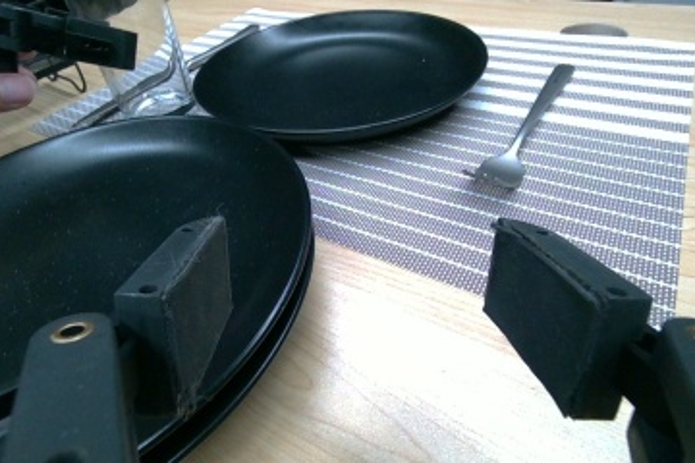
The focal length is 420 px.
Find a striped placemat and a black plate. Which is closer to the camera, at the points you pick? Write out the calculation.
Striped placemat: pixel (402, 209), depth: about 22.1 cm
Black plate: pixel (340, 76), depth: about 32.8 cm
Depths: 22.1 < 32.8
Closer to the camera: striped placemat
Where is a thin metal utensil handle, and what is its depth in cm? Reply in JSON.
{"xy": [558, 80], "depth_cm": 29.2}
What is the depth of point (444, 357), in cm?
15.9
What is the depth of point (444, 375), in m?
0.154
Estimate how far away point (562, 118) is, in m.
0.264
